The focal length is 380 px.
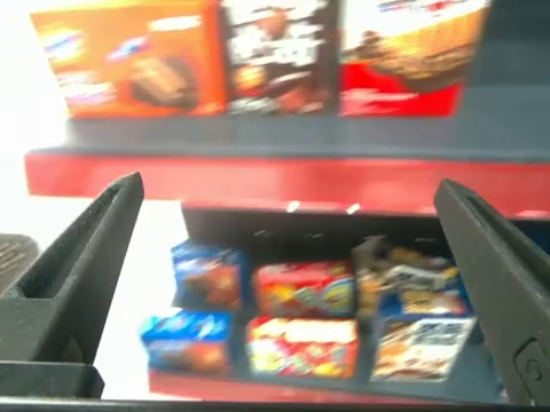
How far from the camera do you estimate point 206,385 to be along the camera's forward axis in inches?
22.51

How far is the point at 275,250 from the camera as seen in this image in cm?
64.1

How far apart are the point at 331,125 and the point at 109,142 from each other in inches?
7.85

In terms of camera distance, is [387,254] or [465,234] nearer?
[465,234]

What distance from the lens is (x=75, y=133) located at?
35.3cm

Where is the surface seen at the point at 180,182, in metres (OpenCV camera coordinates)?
(-0.080, -0.020, 0.316)

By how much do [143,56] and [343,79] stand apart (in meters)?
0.178

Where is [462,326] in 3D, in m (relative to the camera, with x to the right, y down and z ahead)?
(0.237, 0.154, 0.491)

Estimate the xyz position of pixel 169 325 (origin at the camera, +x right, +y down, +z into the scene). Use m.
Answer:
(-0.155, 0.175, 0.547)

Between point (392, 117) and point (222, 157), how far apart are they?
0.516ft

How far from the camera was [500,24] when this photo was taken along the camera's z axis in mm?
500

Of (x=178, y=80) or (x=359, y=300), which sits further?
(x=359, y=300)

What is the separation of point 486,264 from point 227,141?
0.255 meters

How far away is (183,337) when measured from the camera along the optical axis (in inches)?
21.17

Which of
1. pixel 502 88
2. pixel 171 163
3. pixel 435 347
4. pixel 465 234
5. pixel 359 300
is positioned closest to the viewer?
pixel 465 234

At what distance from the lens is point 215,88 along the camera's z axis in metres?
0.349

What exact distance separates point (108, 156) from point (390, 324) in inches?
15.43

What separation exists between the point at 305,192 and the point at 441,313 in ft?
0.961

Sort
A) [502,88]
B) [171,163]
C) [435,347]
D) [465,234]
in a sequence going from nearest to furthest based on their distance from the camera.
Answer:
[465,234], [171,163], [502,88], [435,347]

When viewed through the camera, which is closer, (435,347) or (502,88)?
(502,88)

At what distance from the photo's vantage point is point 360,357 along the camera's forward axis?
1.909 ft

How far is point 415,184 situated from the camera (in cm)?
29.8

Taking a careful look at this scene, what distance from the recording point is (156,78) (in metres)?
0.351
